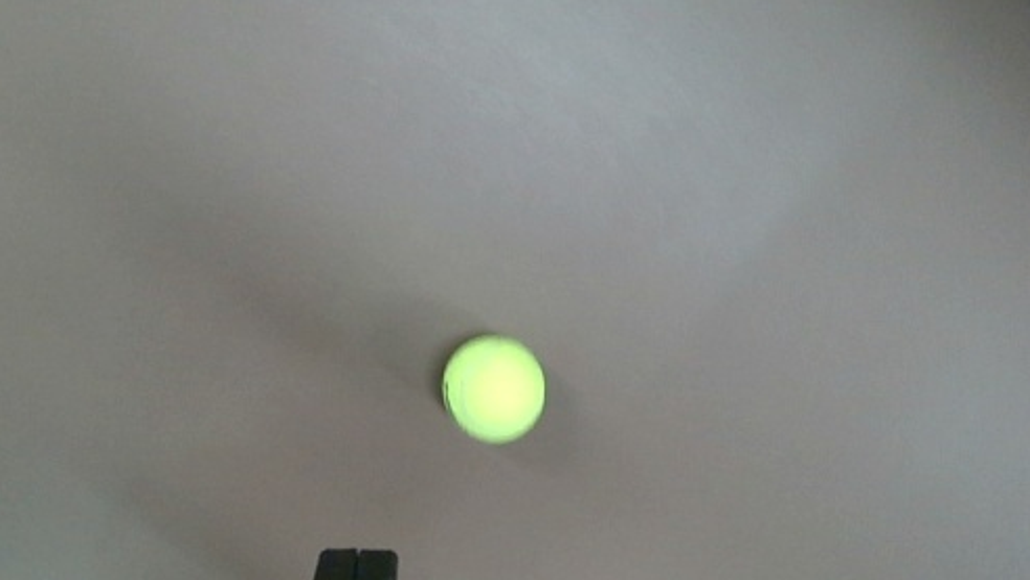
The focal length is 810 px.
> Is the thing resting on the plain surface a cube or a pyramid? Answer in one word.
Neither
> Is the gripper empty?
Yes, there is nothing held between the gripper's tips.
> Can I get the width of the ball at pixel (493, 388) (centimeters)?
7 cm
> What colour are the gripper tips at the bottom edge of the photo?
Black
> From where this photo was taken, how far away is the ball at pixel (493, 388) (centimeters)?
48 cm
